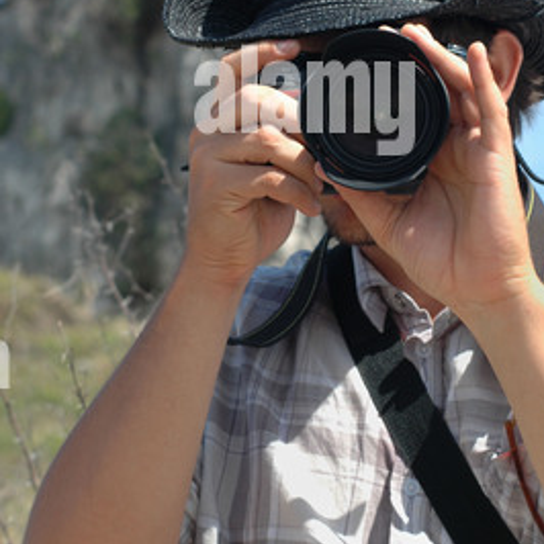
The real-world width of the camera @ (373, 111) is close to 119 mm.
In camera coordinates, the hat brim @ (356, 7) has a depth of 1058 mm.
